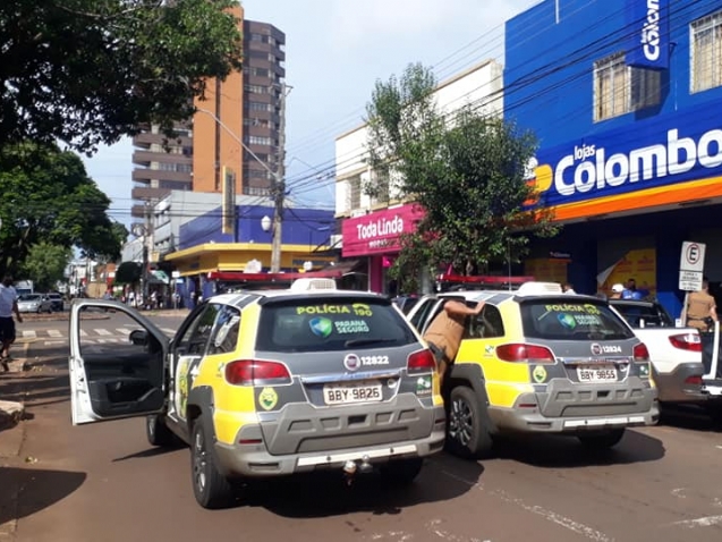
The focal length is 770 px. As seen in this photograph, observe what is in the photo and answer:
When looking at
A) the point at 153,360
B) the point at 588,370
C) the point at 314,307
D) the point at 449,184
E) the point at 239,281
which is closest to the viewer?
the point at 314,307

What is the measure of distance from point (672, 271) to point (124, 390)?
13121 millimetres

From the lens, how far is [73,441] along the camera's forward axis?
30.2ft

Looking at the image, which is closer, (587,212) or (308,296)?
(308,296)

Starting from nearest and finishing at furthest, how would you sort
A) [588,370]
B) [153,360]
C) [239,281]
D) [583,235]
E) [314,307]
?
[314,307] → [588,370] → [153,360] → [239,281] → [583,235]

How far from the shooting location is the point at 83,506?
6.38 m

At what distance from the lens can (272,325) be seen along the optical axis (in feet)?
18.8

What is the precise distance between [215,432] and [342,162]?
1042 inches

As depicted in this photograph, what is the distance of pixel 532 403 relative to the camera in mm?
6900

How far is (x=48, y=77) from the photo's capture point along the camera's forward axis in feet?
45.5

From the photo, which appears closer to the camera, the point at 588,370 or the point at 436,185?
the point at 588,370

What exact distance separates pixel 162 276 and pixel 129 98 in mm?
44648

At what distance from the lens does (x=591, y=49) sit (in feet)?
59.8

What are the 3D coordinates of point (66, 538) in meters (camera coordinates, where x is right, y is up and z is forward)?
(-2.06, -1.87, 5.55)

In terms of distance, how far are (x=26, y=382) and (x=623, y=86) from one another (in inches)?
553

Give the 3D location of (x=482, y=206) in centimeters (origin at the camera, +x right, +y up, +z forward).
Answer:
(258, 136, 1632)

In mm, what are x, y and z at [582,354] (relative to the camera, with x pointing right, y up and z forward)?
(2046, -772, 7067)

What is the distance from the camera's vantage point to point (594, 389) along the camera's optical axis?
276 inches

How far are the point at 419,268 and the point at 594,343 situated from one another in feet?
35.2

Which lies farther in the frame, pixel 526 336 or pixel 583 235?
pixel 583 235

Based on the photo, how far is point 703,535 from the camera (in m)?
5.20

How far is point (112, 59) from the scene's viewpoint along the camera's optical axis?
13.7 metres

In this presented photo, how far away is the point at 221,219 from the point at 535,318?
43.7 metres
